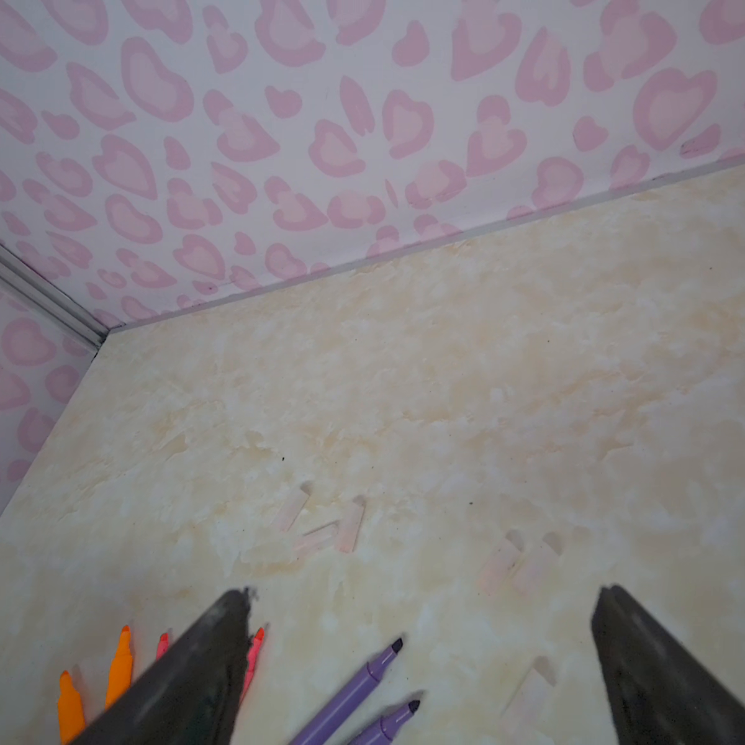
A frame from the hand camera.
In image space from the wrist cam, does the gripper go up or down toward the orange pen @ x=122, y=663? Camera frame says down.
In image terms, is the orange pen @ x=122, y=663 left of the end effector? Answer yes or no. Yes.
What's the remaining forward stroke to the orange pen @ x=122, y=663? Something like 15.0 cm.
